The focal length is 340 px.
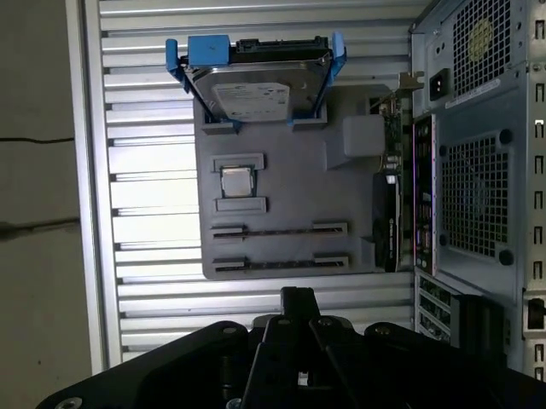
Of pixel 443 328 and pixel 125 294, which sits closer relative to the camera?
pixel 443 328

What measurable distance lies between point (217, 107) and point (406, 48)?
225 mm

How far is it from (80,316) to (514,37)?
1406 millimetres

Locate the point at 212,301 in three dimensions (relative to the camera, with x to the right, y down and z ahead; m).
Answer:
(-0.070, 0.106, 0.384)

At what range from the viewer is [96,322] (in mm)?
382

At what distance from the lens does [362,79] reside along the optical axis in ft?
1.219

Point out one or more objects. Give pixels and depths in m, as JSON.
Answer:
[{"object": "upright drive", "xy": [260, 95], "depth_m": 0.273}, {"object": "card", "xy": [384, 221], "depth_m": 0.308}, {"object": "holder", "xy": [290, 170], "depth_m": 0.369}, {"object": "case", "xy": [478, 188], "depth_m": 0.257}]

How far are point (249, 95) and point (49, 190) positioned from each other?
120.3cm

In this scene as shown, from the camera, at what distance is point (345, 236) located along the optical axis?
37.2 centimetres

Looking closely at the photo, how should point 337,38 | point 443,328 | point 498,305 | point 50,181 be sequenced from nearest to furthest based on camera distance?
point 337,38 < point 498,305 < point 443,328 < point 50,181

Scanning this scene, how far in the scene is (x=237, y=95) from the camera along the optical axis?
27.0 centimetres

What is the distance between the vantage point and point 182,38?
0.369 metres

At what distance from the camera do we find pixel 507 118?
0.222 meters

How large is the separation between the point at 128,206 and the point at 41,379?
126.9 centimetres

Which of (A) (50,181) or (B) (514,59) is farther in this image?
(A) (50,181)

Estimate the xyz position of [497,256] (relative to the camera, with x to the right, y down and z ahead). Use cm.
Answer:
(15.9, 3.4, 23.6)

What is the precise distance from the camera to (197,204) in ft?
1.236

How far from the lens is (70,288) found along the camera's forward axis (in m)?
1.207
